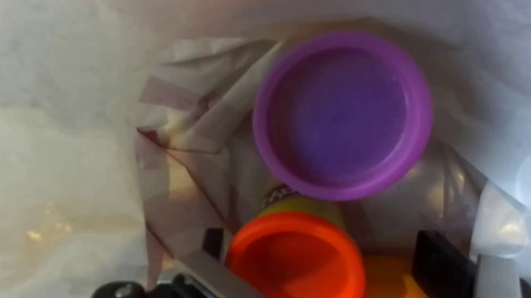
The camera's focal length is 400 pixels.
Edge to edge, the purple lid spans 0.048 m.
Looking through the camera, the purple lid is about 0.113 m away.
